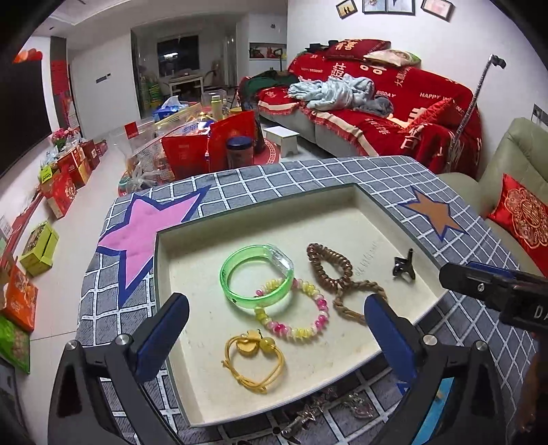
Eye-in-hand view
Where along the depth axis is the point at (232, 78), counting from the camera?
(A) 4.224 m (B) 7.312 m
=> A
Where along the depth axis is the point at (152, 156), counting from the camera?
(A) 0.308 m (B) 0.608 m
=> B
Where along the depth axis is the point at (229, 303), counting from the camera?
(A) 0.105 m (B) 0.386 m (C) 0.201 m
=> C
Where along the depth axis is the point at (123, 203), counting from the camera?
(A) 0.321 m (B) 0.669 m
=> A
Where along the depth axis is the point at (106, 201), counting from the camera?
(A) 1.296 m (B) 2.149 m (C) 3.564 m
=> A
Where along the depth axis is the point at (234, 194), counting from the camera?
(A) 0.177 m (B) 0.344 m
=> B
